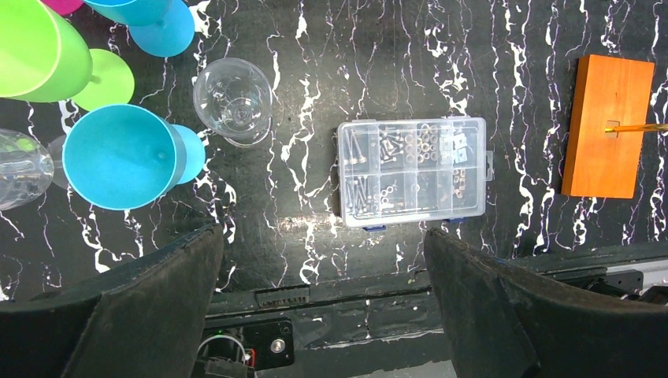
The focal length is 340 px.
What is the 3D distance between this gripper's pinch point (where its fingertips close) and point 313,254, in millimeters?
335

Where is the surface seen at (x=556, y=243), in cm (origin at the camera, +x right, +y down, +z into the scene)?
(37.5, 8.4, 55.2)

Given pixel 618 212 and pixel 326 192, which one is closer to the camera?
pixel 326 192

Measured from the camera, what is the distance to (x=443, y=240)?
0.13 meters

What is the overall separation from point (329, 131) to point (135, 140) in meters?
0.23

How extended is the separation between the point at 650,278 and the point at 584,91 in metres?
0.37

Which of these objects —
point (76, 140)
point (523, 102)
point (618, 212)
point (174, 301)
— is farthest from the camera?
point (618, 212)

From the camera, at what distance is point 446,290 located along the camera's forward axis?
124 mm

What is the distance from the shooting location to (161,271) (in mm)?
95

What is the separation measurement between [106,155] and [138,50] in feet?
0.57

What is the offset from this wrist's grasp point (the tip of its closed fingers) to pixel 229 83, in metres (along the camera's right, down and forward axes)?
(-0.072, -0.100, 0.108)

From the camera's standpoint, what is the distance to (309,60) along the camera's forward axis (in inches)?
17.45

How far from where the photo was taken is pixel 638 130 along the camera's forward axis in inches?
19.07

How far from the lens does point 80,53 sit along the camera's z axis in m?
0.28

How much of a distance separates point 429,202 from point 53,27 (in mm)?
430

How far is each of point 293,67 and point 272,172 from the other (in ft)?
0.46

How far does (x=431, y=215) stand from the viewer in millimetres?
458

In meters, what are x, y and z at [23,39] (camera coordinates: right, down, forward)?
(-0.246, -0.123, 0.272)

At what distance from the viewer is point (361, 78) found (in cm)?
45.9

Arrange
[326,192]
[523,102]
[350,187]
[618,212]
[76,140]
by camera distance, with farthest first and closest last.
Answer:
[618,212], [523,102], [326,192], [350,187], [76,140]

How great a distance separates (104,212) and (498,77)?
0.57 metres

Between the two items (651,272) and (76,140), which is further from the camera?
(651,272)

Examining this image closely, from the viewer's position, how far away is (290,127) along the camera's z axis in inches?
17.68

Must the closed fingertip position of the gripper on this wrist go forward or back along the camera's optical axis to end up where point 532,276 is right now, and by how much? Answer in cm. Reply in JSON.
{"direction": "back", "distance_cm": 5.9}

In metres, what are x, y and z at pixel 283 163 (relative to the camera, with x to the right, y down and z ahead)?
(-0.059, -0.038, 0.453)

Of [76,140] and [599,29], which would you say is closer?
[76,140]

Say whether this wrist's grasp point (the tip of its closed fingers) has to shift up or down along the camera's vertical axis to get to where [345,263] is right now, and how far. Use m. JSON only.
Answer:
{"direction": "down", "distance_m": 0.084}
